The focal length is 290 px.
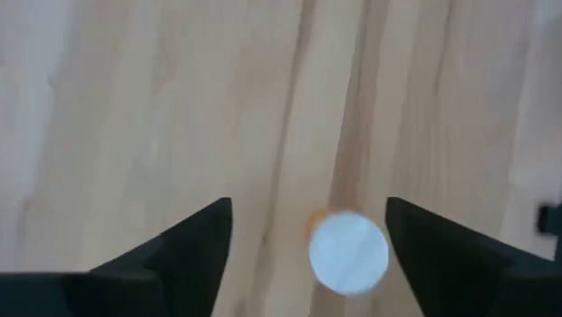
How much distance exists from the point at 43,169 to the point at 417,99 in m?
0.310

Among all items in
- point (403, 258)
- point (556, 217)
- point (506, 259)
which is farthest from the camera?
point (556, 217)

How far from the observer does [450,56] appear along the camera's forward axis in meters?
0.247

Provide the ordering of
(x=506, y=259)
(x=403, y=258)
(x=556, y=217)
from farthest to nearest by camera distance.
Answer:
1. (x=556, y=217)
2. (x=403, y=258)
3. (x=506, y=259)

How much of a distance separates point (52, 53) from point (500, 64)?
1.236ft

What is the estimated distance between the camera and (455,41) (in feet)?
0.814

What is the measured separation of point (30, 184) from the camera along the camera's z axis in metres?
0.234

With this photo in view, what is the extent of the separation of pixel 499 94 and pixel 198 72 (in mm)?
255

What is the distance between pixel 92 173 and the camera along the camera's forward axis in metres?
0.235

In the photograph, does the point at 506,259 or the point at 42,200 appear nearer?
the point at 506,259

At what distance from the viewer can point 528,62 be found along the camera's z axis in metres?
0.248

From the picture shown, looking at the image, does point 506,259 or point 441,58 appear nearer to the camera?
point 506,259

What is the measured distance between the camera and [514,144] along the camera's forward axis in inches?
9.54

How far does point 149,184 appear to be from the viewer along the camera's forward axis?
0.772 feet

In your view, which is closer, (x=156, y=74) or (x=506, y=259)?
(x=506, y=259)

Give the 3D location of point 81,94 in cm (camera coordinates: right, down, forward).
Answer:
(-16.3, -5.3, 24.0)

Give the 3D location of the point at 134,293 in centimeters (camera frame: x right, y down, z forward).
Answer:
(-2.5, 2.3, 5.0)

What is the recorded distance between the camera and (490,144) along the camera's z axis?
0.242 metres

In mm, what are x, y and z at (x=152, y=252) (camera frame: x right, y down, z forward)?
(-29, 21, 67)

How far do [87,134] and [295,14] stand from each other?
0.649ft

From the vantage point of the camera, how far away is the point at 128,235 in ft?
0.762

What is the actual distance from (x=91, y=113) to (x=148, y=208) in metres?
0.090

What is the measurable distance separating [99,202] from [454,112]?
11.81 inches
